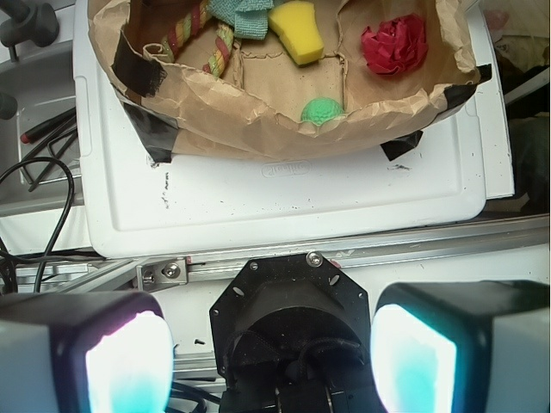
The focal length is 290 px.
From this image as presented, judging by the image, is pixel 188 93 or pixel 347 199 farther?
pixel 347 199

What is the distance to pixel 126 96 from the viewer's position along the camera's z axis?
173 mm

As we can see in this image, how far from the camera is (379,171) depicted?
0.292m

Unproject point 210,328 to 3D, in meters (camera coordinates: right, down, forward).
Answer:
(-0.058, 0.134, 0.318)

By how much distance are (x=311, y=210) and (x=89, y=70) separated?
0.922 feet

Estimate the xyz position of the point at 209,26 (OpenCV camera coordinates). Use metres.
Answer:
(-0.055, -0.193, 0.288)

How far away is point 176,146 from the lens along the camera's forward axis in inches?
9.85

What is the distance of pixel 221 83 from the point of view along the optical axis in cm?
15.2

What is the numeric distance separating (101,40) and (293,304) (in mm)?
220

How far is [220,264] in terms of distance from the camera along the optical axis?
0.293 metres

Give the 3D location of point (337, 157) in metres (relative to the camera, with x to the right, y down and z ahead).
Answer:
(0.078, -0.054, 0.293)

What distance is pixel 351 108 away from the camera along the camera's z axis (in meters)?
0.279

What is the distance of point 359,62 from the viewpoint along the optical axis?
11.25 inches

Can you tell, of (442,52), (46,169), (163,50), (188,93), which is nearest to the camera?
(188,93)

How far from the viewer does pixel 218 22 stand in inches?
11.30

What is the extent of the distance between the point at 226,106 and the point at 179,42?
6.92 inches

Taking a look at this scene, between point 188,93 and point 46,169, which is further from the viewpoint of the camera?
point 46,169

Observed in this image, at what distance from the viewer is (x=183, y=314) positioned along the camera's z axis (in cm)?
31.8

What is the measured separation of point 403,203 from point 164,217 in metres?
0.247

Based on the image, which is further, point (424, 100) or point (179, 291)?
point (179, 291)

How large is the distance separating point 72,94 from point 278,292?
0.379 meters

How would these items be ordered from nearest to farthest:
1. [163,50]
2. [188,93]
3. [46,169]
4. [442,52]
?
[188,93], [442,52], [163,50], [46,169]

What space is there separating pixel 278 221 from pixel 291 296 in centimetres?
8.2
